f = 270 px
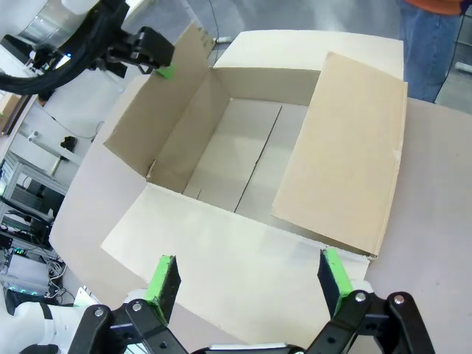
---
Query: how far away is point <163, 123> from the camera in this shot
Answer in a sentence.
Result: I'd say 16.1 in.
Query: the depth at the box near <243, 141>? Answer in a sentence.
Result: Its depth is about 19.4 in.
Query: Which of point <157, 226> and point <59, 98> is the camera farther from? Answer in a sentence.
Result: That would be point <59, 98>.
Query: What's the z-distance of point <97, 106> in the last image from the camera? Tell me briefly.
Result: 99.5 in, roughly.
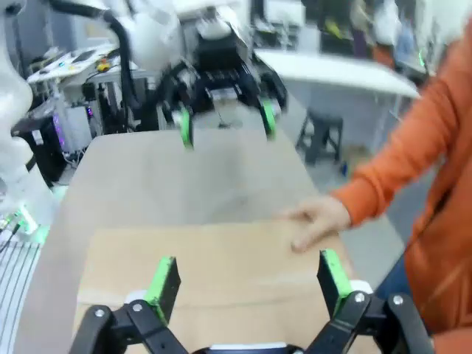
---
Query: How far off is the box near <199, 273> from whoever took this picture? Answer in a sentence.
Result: The camera is 11.9 in from the box near <199, 273>.
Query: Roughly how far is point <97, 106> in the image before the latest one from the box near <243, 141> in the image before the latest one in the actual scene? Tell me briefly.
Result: approx 104.3 in
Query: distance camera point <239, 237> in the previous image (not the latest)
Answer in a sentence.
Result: Its depth is about 12.1 in.
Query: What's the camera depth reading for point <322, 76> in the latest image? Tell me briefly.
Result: 52.8 in.
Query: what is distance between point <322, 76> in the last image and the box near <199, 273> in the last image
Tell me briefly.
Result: approx 53.3 in
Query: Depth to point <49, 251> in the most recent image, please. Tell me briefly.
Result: About 16.0 in.
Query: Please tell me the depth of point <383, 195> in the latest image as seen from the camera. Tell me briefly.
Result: Somewhere near 14.4 in.
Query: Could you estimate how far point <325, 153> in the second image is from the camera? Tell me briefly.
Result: 83.9 in from the camera.
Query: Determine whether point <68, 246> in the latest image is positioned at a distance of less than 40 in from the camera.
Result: Yes.
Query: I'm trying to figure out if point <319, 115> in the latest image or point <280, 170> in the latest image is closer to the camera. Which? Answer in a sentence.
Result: The nearer one is point <280, 170> in the latest image.
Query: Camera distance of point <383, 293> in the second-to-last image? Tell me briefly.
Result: 12.0 in from the camera.
